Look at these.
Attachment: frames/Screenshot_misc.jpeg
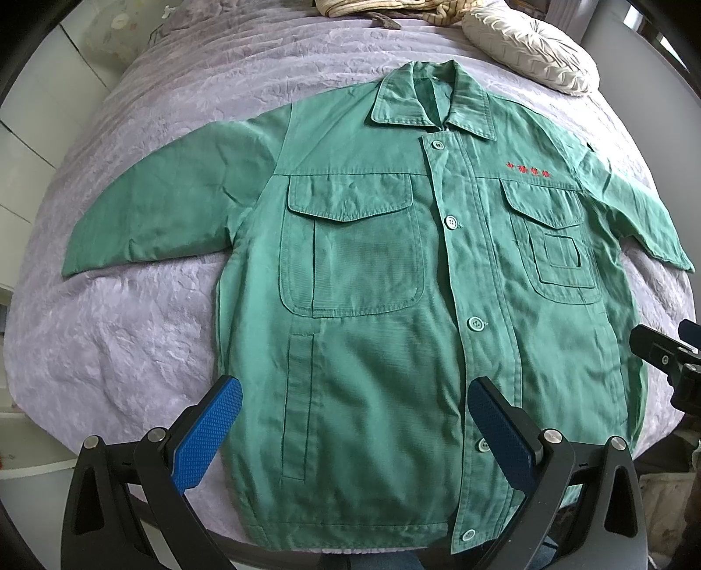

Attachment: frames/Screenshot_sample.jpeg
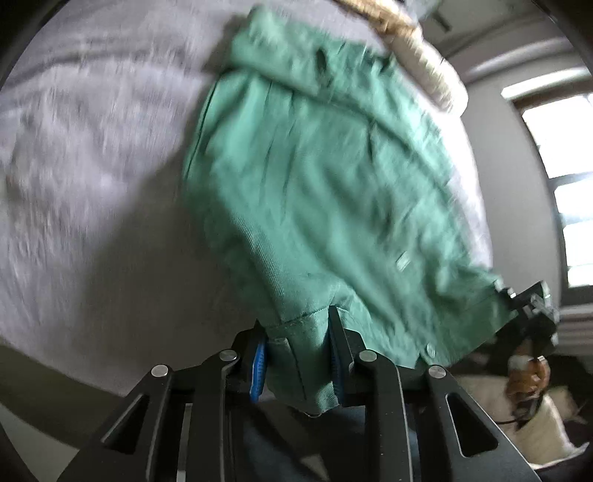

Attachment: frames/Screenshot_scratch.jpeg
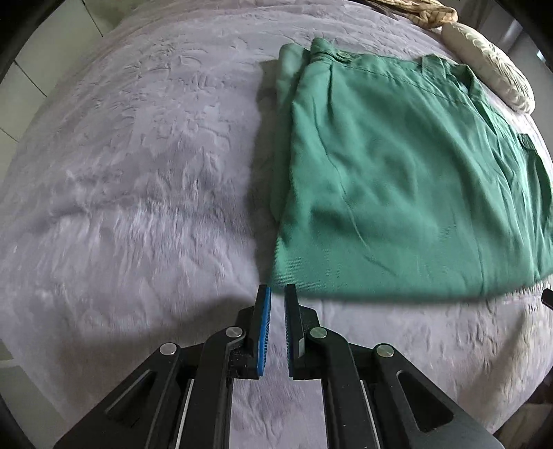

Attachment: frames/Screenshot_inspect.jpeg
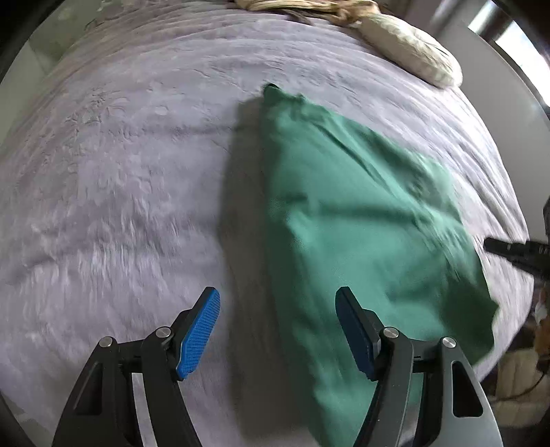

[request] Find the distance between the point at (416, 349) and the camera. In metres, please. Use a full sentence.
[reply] Measured from the camera, the point at (416, 349) is 0.060 meters away.
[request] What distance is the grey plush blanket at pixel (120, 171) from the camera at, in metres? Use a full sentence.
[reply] The range from the camera to the grey plush blanket at pixel (120, 171) is 0.189 meters.
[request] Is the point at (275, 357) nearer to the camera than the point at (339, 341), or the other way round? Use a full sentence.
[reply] Depth-wise, of the point at (339, 341) and the point at (275, 357), the nearer is the point at (339, 341).
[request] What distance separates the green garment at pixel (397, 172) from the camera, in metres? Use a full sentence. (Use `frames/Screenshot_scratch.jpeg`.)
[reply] The green garment at pixel (397, 172) has a depth from the camera of 0.158 meters.
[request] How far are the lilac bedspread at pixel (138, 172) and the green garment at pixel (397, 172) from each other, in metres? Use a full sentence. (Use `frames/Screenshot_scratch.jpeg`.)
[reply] The lilac bedspread at pixel (138, 172) and the green garment at pixel (397, 172) sit about 0.233 meters from each other.
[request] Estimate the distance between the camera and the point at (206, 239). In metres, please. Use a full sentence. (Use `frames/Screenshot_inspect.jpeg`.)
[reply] The photo places the point at (206, 239) at a depth of 0.188 meters.
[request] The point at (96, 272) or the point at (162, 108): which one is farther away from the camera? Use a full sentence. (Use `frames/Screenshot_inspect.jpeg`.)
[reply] When the point at (96, 272) and the point at (162, 108) are compared by camera distance, the farther is the point at (162, 108).
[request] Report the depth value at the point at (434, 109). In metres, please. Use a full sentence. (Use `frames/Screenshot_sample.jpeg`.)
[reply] From the lens, the point at (434, 109) is about 0.537 meters away.
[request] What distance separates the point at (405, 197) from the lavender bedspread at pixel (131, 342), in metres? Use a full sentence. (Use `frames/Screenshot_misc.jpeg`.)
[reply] The distance of the point at (405, 197) from the lavender bedspread at pixel (131, 342) is about 0.365 meters.
